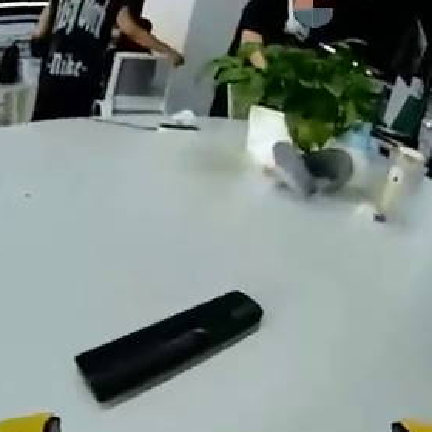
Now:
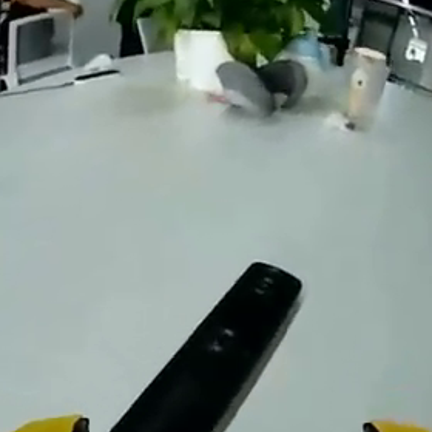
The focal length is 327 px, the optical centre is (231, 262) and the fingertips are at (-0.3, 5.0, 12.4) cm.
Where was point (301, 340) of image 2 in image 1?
[247, 352]
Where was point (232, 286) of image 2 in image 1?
[210, 300]
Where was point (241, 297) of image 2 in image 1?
[214, 308]
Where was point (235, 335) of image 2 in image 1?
[205, 333]
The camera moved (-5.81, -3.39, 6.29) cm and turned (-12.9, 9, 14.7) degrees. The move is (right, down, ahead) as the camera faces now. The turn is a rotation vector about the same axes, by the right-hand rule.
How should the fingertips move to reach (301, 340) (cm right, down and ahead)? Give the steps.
Same point in image 1: (247, 352)
Lens distortion: small
Corrected for the turn = (247, 352) rotated by (12.9, -9, -14.7) degrees = (209, 277)
Disparity in x = 209 - 301 = -92 px
Pixels from centre = 209 - 231 = -22 px
Depth = (focal length * move right - pixels from centre * move ahead) / disparity = (327 * (-5.81) - (-22) * 6.29) / (-92) = (-1899.87 - (-138.38)) / (-92) = -1761.49 / (-92) = 19.1 cm
Right of the camera ~ 4.2 cm
Down from the camera ~ 4.7 cm
Offset = (right, down, depth) - fingertips = (4.2, 4.7, 19.1) - (-0.3, 5.0, 12.4) = (4.5, -0.3, 6.7) cm
Between the fingers? no
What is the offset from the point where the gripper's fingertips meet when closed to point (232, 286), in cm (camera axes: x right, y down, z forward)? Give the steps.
Same point in image 1: (210, 300)
Lens distortion: small
Corrected for the turn = (210, 300) rotated by (12.9, -9, -14.7) degrees = (159, 238)
Disparity in x = 159 - 232 = -73 px
Pixels from centre = 159 - 231 = -72 px
Depth = (focal length * move right - pixels from centre * move ahead) / disparity = (327 * (-5.81) - (-72) * 6.29) / (-73) = (-1899.87 - (-452.88)) / (-73) = -1446.99 / (-73) = 19.8 cm
Right of the camera = (x - centre x) * depth / focal length = (232 - 231) * 19.8 / 327 = 0.1 cm
Down from the camera = (y - centre y) * depth / focal length = (286 - 262) * 19.8 / 327 = 1.5 cm
Offset = (right, down, depth) - fingertips = (0.1, 1.5, 19.8) - (-0.3, 5.0, 12.4) = (0.4, -3.5, 7.4) cm
Between the fingers? no
